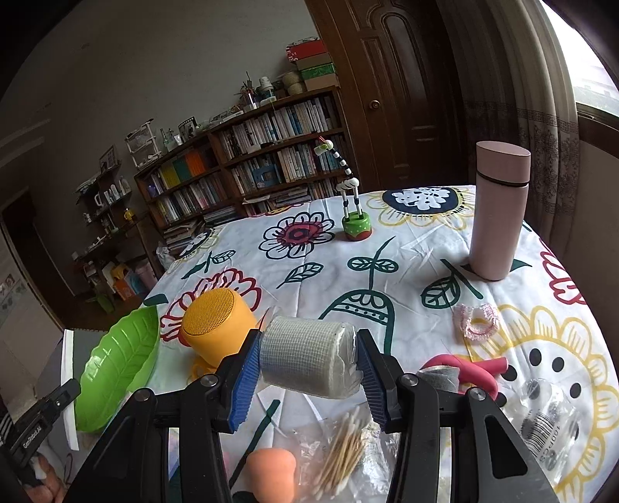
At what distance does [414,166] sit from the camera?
1.402 metres

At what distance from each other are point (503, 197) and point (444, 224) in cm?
17.1

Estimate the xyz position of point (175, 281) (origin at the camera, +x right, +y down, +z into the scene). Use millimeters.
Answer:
(-285, 19, 445)

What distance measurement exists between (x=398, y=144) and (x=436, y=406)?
1.648 metres

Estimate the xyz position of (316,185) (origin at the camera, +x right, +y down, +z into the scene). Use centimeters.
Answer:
(3.1, -54.8, 143.1)

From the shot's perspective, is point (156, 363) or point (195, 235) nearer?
point (156, 363)

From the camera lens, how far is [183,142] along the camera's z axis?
134.0 cm

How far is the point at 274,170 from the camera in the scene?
139.4 cm

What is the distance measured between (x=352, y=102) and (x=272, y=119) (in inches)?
19.89

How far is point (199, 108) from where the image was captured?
1.243 metres

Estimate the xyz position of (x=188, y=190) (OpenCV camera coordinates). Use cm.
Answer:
(-91.5, -61.6, 153.4)

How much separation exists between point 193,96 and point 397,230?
1.741 meters

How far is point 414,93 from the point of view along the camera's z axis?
110.4cm

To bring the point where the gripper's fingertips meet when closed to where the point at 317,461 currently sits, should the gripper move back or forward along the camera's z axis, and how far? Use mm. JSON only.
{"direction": "forward", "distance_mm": 19}

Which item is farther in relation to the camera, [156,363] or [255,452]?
[156,363]

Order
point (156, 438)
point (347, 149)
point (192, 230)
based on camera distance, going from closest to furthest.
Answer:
point (156, 438) < point (347, 149) < point (192, 230)

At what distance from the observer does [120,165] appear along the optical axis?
4.999 feet

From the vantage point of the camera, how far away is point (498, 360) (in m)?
0.151

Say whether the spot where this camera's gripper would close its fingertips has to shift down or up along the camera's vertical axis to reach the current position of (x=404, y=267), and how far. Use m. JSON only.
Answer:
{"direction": "up", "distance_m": 0.043}

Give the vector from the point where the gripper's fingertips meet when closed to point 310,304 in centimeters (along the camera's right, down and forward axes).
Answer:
(-0.3, 0.3, 16.3)

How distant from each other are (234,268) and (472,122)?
1500mm

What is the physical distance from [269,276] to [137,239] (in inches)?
96.95

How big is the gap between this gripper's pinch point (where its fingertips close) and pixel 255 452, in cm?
10.9

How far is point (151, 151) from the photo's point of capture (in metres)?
1.344

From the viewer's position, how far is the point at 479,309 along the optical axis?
7.93 inches

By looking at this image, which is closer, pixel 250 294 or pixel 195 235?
pixel 250 294

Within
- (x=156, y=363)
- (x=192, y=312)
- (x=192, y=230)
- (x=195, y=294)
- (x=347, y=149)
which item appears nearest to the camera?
(x=192, y=312)
